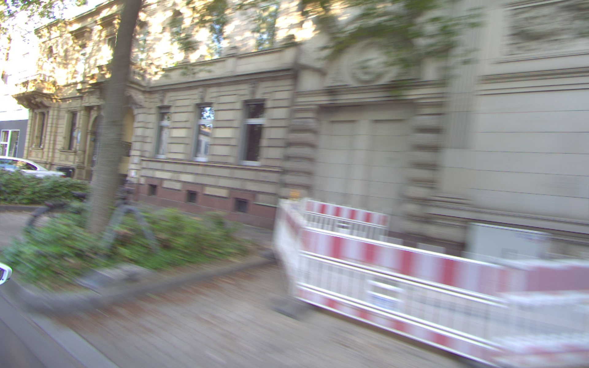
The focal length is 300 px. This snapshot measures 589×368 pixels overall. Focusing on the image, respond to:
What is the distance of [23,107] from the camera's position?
22.0 meters

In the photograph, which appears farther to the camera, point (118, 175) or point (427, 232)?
point (427, 232)

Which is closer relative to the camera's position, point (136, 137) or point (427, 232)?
point (427, 232)

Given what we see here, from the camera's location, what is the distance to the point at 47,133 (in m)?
18.9

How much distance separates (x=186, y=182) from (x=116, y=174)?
7.67m

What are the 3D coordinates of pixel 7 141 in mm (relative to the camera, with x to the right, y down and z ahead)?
(-22108, -3746, 23215)

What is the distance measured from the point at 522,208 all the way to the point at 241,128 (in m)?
8.23

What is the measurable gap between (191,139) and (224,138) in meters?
1.88

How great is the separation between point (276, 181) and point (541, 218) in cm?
649

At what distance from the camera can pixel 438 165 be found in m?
6.94

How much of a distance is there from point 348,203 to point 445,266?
292cm

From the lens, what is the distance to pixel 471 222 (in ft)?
21.4

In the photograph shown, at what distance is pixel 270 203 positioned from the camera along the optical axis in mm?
9476

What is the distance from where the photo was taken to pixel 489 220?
6307mm

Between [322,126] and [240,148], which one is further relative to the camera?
[240,148]

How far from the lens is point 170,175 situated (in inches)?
479

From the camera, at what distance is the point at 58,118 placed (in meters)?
18.7

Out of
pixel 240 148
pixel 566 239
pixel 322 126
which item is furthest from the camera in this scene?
pixel 240 148

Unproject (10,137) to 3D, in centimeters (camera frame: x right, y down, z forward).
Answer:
(-2180, -401, 2311)

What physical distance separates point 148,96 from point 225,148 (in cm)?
534

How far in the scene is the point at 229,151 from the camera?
417 inches

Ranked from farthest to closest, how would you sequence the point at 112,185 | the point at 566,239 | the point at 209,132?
the point at 209,132 > the point at 566,239 > the point at 112,185

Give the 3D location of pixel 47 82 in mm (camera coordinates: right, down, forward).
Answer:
(-16638, -7052, 20265)
